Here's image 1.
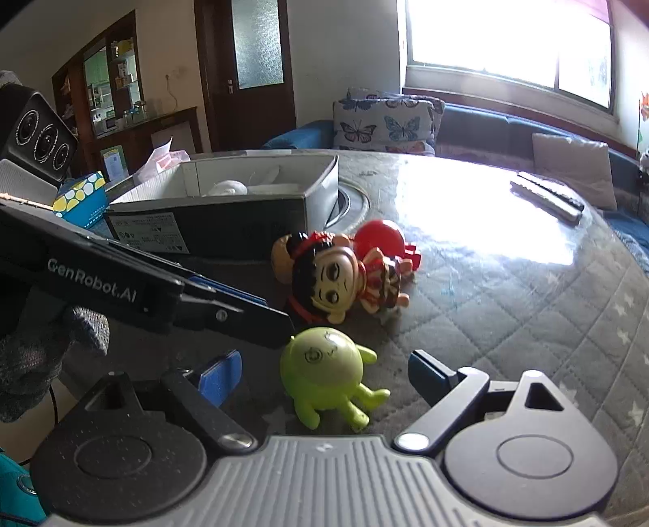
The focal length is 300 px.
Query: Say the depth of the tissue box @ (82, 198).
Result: 16.3 inches
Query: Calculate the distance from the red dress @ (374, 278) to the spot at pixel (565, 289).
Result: 8.4 inches
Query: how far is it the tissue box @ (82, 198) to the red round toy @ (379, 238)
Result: 21.3 inches
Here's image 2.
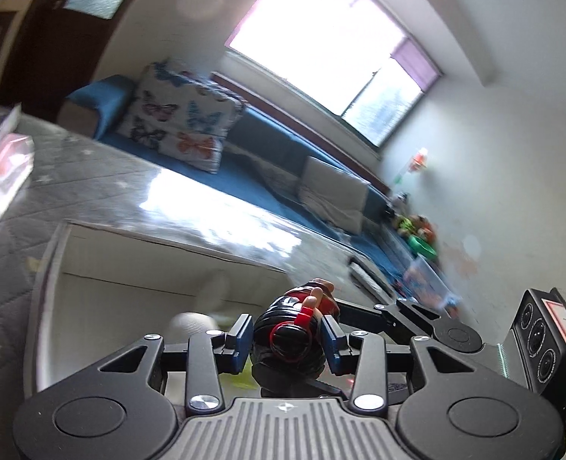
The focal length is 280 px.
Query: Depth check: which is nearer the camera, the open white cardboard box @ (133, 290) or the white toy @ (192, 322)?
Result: The white toy
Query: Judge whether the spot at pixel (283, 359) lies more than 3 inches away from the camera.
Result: Yes
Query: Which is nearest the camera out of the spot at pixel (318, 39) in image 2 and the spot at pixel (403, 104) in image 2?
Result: The spot at pixel (318, 39) in image 2
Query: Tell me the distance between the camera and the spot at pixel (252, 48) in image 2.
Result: 85.1 inches
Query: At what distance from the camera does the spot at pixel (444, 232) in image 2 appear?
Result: 83.8 inches
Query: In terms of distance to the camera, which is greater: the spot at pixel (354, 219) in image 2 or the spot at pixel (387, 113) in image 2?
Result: The spot at pixel (387, 113) in image 2
